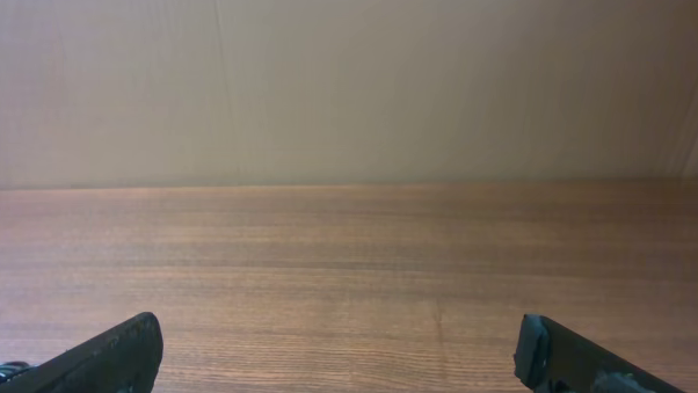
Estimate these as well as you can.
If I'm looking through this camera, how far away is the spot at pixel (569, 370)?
~77 millimeters
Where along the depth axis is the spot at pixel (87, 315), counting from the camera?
~369 millimeters
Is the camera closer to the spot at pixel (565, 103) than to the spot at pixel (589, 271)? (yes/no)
No
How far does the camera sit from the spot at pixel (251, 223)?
~523 millimeters
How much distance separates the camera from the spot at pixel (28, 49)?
~566 millimeters
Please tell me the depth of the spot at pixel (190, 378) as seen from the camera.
~300 millimeters
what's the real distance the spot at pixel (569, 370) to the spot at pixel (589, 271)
~387 millimeters
